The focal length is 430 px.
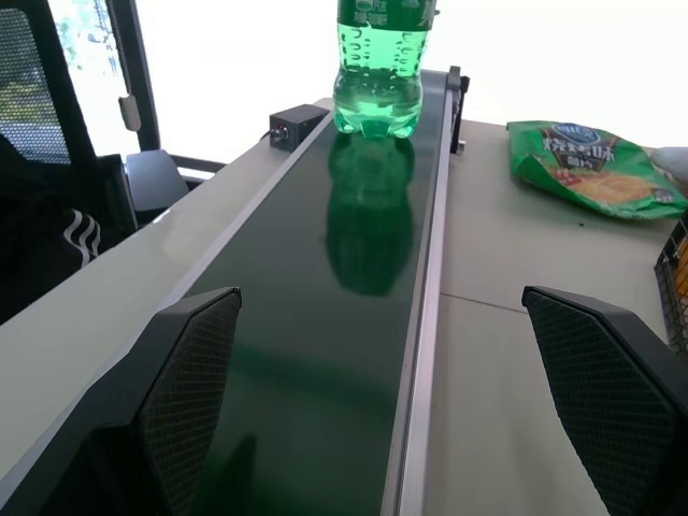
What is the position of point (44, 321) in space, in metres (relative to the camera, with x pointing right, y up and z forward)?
(-0.167, -0.034, 0.235)

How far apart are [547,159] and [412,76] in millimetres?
212

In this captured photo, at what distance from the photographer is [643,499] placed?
0.203 feet

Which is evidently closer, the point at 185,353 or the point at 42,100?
the point at 185,353

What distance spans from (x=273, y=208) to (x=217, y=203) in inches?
6.30

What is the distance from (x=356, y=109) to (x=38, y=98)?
68.7cm

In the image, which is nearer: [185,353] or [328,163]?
[185,353]

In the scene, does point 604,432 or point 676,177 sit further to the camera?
point 676,177

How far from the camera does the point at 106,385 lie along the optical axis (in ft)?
0.201

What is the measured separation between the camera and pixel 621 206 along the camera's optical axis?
36.0 cm

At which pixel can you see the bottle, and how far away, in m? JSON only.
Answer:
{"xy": [377, 63], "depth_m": 0.273}

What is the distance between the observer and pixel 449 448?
0.597 feet

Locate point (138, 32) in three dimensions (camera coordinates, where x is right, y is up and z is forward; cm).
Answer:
(-44.6, 49.9, 91.3)

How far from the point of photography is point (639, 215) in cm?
35.0

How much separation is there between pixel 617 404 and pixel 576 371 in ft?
0.042

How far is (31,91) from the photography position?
2.289 ft

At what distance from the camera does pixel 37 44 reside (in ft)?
2.201

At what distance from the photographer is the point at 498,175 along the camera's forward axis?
1.416 feet
